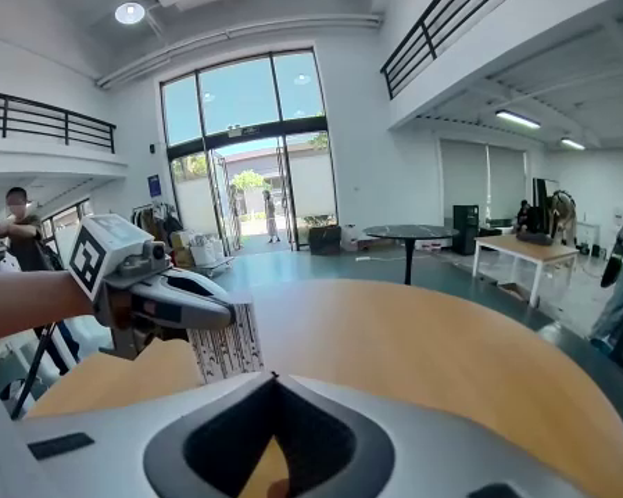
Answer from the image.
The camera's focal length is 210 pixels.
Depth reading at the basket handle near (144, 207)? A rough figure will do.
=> I can't tell, because I don't see any basket handle.
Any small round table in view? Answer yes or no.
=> yes
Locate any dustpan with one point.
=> I can't find the dustpan in this picture.
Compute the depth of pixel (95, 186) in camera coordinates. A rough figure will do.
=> ~3.3 meters
